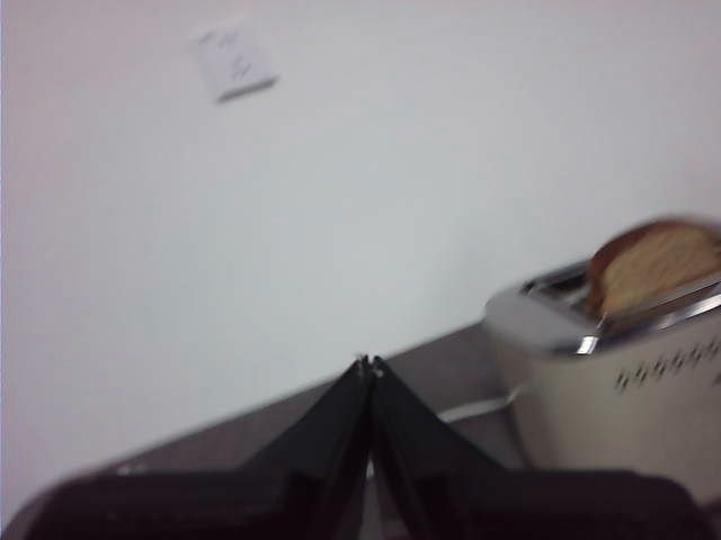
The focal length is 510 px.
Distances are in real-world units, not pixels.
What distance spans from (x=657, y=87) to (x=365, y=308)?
0.613 meters

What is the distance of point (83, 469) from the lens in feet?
2.536

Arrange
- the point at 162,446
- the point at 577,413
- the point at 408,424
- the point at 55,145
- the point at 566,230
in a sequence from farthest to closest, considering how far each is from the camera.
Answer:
1. the point at 566,230
2. the point at 162,446
3. the point at 55,145
4. the point at 577,413
5. the point at 408,424

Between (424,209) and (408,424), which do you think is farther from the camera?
(424,209)

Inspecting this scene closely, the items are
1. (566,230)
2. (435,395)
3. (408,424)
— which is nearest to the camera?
(408,424)

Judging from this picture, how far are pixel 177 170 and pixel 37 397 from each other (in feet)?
1.266

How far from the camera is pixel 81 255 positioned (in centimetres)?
73.6

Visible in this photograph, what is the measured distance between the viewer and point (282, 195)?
0.775 metres

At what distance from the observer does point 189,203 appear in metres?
0.754

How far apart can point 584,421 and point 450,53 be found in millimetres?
620

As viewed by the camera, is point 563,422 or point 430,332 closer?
point 563,422

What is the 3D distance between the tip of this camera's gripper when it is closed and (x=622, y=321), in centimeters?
28.1

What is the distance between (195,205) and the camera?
75.5cm

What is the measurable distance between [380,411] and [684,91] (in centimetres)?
99.2

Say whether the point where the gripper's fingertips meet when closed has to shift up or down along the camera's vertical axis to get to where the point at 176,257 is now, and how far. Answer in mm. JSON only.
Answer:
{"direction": "up", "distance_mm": 47}

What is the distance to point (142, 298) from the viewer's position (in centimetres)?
75.4

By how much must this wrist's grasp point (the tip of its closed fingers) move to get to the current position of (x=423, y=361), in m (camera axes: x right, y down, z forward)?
(0.083, 0.113, 0.649)

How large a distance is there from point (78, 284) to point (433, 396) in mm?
527

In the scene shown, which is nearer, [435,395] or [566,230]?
[435,395]

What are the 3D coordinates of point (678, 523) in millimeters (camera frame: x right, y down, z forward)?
(32, 26, 52)

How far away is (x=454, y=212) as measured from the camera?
830 mm

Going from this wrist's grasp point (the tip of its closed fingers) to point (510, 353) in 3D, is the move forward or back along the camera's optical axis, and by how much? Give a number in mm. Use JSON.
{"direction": "forward", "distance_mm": 267}

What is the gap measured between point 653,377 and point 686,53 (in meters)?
0.756

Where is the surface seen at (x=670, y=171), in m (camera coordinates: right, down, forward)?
(0.526, -0.173, 0.897)

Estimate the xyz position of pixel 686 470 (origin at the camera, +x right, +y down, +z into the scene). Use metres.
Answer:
(0.228, 0.144, 0.368)

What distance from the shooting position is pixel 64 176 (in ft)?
2.401

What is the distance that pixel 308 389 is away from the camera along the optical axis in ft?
2.638
